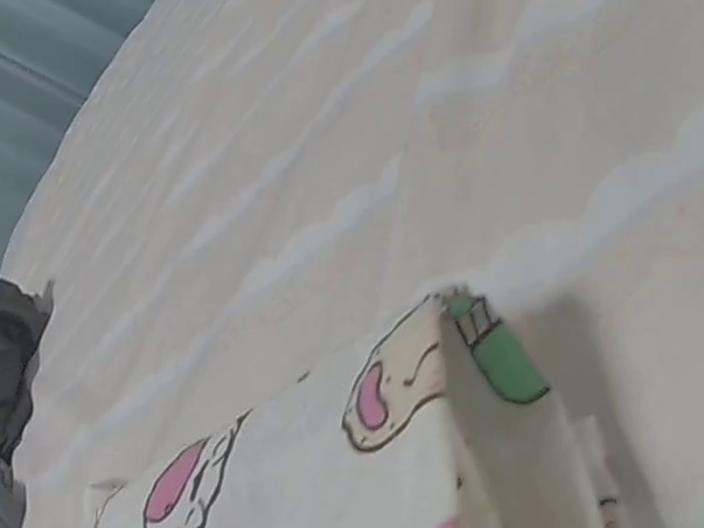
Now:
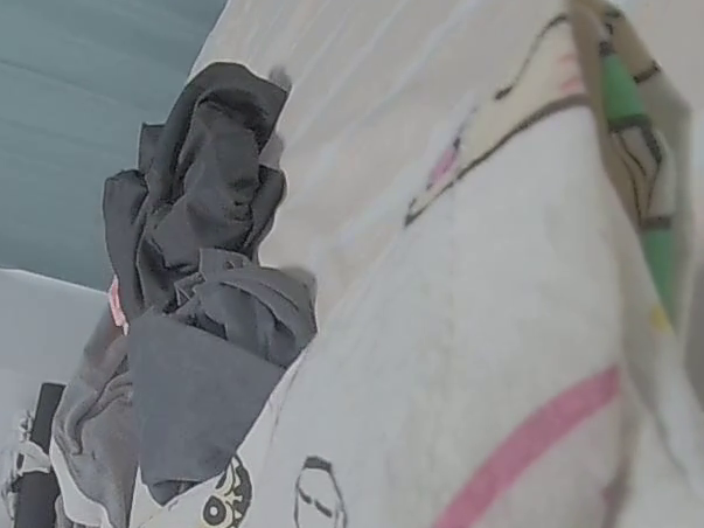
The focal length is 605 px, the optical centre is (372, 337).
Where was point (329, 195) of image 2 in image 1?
[46, 436]
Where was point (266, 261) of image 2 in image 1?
[14, 472]
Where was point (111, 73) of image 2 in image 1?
out of view
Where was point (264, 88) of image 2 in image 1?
[31, 309]
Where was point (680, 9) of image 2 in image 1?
[141, 438]
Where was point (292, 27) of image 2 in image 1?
[64, 244]
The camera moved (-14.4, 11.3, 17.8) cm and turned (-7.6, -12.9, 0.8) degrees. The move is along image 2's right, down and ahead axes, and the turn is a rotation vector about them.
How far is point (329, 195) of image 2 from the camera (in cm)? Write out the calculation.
In image 1: (46, 436)
Lens distortion: too large to triangulate
Depth by eye: about 36.3 cm
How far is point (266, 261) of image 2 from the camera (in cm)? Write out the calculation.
In image 1: (14, 472)
Lens distortion: too large to triangulate
Depth by eye: about 44.1 cm
